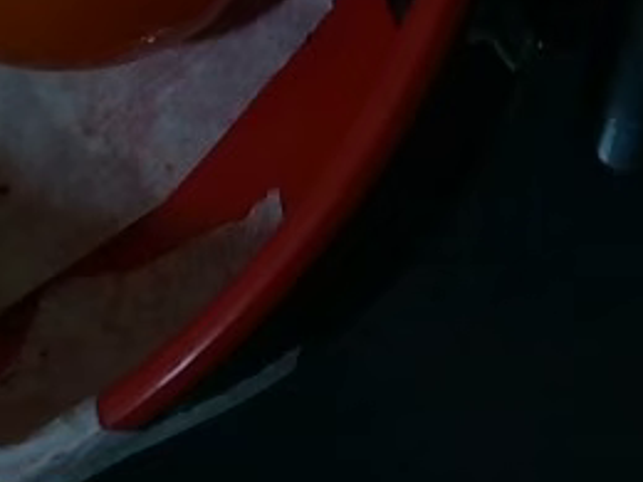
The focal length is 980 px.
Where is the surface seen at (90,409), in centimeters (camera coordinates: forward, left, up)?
(7.8, 1.8, -1.3)

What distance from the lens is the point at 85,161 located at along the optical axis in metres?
0.14

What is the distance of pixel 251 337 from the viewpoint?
0.07 meters

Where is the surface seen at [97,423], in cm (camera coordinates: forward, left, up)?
(7.6, 1.7, -1.4)

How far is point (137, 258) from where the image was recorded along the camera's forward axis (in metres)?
0.13

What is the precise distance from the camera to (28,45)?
0.11 m

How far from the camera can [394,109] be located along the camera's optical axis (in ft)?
0.20

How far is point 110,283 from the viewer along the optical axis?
0.13 m

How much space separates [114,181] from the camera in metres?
0.14

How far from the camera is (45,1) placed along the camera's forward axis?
0.11 metres

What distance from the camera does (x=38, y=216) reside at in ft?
0.47

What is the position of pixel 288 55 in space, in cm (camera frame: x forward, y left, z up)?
(12.9, 0.4, 2.5)
